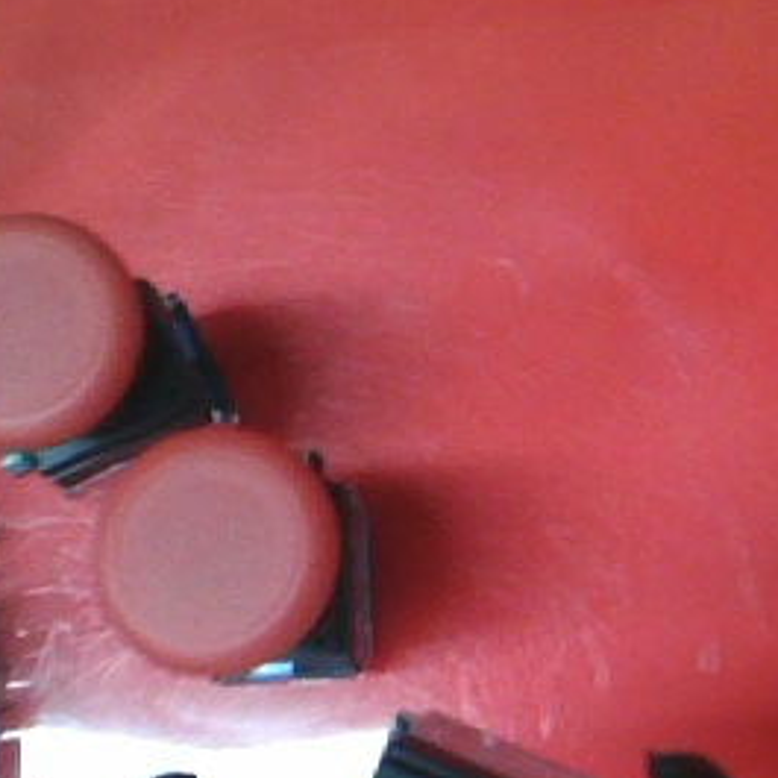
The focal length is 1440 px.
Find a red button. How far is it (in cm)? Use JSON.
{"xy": [27, 324], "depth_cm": 23.0}
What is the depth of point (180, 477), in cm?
22.3
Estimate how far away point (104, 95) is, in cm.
31.6
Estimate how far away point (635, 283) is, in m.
0.299
